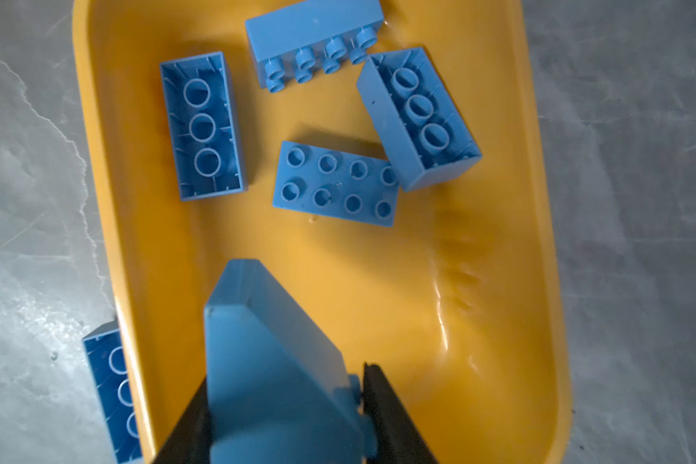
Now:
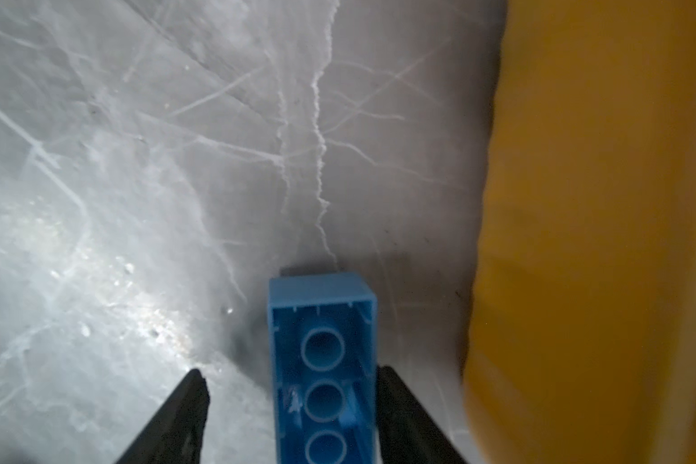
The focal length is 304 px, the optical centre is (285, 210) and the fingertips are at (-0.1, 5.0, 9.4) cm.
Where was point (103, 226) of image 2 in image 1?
out of view
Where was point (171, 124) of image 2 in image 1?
[2, 251]
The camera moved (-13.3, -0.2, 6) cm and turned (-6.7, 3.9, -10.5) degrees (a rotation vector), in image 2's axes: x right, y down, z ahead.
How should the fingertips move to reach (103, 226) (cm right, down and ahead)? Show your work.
Match in image 1: out of view, so can't triangulate
Depth ≈ 10.1 cm
Right of the camera = (x - centre x) · depth / focal length = (103 - 285) · 10.1 / 304 = -6.0 cm
Down from the camera = (y - centre y) · depth / focal length = (226 - 210) · 10.1 / 304 = 0.5 cm
From the fingertips = (right, down, depth) - fingertips = (-6.0, 0.5, 10.1) - (-0.1, 5.0, 9.4) = (-5.9, -4.5, 0.7) cm
Between the fingers? no
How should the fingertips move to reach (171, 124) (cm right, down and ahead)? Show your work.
Match in image 1: (2, 251)
Lens distortion: small
Corrected for the turn = (2, 251) rotated by (6.7, -3.9, 10.5) degrees = (-39, 159)
Parallax in x = -39 - 171 = -210 px
Pixels from centre = -39 - 285 = -324 px
Depth = (focal length · move right - pixels from centre · move ahead) / parallax = (304 · (-13.3) - (-324) · 6) / (-210) = (-4043.2 - (-1944)) / (-210) = -2099.2 / (-210) = 10.0 cm
Right of the camera = (x - centre x) · depth / focal length = (171 - 285) · 10.0 / 304 = -3.8 cm
Down from the camera = (y - centre y) · depth / focal length = (124 - 210) · 10.0 / 304 = -2.8 cm
From the fingertips = (right, down, depth) - fingertips = (-3.8, -2.8, 10.0) - (-0.1, 5.0, 9.4) = (-3.7, -7.8, 0.6) cm
Between the fingers? no
